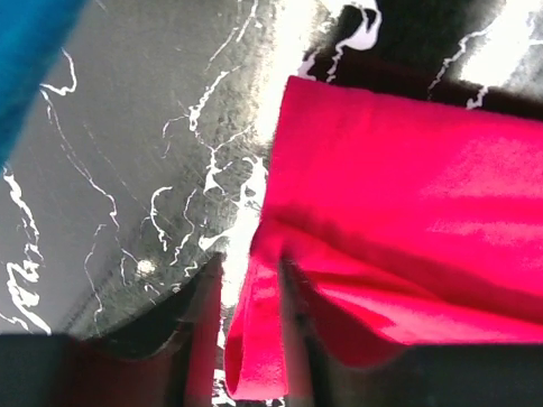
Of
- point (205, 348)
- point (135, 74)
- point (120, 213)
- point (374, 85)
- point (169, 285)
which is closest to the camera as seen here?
point (205, 348)

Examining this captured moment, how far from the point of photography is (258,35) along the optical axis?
126 mm

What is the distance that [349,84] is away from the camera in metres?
0.128

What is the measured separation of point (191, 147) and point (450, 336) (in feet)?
0.359

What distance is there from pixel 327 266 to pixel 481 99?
0.213 feet

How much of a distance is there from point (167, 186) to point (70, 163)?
4.6 cm

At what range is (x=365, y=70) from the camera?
0.124 m

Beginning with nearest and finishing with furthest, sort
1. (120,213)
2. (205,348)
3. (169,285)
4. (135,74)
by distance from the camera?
1. (205,348)
2. (135,74)
3. (120,213)
4. (169,285)

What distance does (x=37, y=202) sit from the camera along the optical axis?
209 millimetres

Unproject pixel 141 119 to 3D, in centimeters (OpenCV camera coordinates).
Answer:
(-4.7, -3.1, 15.8)

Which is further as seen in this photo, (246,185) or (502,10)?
(246,185)

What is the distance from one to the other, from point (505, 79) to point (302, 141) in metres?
0.054

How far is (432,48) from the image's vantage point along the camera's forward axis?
11.5 centimetres

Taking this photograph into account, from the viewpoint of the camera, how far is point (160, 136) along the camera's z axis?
0.525 ft

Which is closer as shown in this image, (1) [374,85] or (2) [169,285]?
(1) [374,85]

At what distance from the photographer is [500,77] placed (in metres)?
0.115

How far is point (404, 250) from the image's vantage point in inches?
5.30

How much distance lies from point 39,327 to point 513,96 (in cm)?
31.6

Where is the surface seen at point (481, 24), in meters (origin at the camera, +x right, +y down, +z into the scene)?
(0.051, -0.044, 0.108)

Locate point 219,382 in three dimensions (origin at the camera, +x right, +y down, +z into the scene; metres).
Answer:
(-0.032, 0.111, 0.267)

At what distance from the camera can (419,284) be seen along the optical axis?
0.138 m

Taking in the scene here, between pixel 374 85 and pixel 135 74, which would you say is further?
pixel 135 74

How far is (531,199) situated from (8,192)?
22.0 cm
